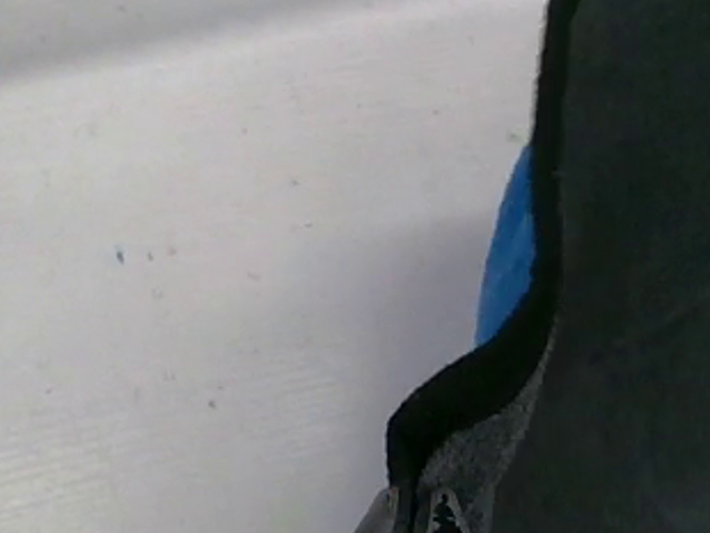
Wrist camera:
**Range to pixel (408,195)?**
Its depth is about 35.5 cm.

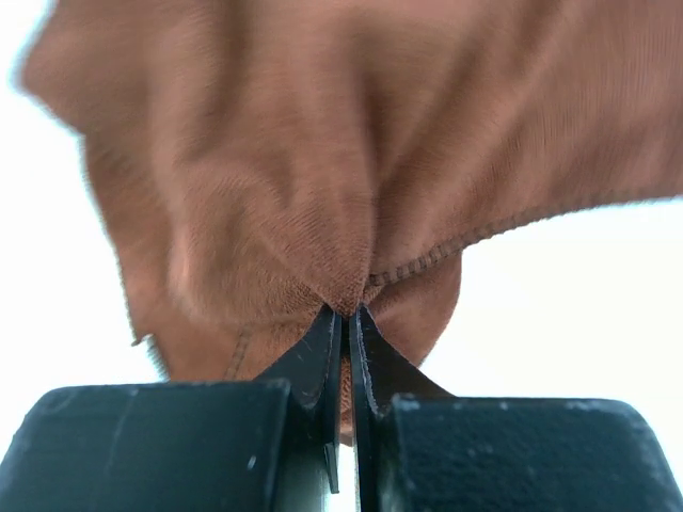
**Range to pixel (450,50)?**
Its depth is about 12.7 cm.

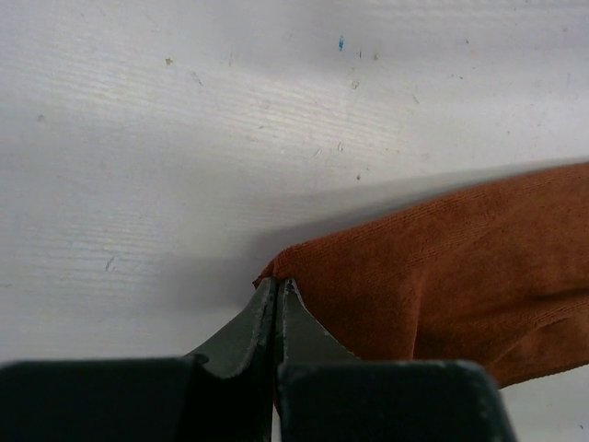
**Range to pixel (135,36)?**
Its depth is about 14.4 cm.

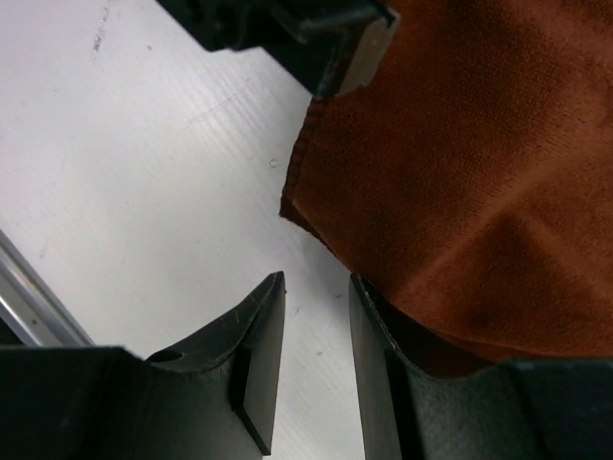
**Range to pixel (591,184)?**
Its depth is about 13.9 cm.

